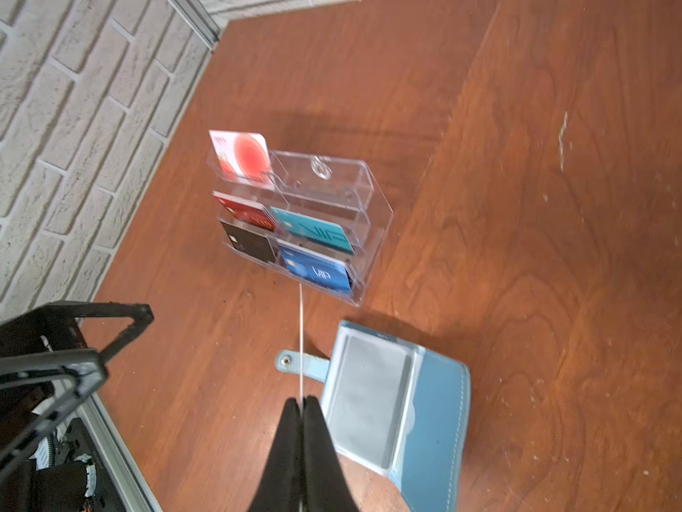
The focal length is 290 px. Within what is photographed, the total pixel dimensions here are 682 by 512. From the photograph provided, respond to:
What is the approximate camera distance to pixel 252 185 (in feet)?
1.033

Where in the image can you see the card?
[301,337]

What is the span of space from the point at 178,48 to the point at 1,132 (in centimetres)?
36.3

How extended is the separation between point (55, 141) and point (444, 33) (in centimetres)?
64.7

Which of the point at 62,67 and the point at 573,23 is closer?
the point at 573,23

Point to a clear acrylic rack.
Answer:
(329, 186)

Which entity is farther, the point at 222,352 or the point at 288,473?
the point at 222,352

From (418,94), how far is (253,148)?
0.204 meters

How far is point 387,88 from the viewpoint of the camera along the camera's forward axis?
14.54 inches

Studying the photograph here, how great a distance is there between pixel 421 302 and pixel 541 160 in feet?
0.521

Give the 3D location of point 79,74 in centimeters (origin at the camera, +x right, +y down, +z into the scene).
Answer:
(-47.3, -30.9, 45.2)

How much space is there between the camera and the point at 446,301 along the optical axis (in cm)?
28.0

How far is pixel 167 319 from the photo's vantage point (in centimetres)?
41.7

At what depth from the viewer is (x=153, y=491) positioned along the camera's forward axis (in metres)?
0.346

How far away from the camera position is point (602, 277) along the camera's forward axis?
246 mm

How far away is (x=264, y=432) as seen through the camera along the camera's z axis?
0.311 metres

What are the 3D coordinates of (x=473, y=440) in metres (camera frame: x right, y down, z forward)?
(0.102, 0.135, 0.246)

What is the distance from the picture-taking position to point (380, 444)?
24.4 cm

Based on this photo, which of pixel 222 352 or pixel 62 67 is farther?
pixel 62 67
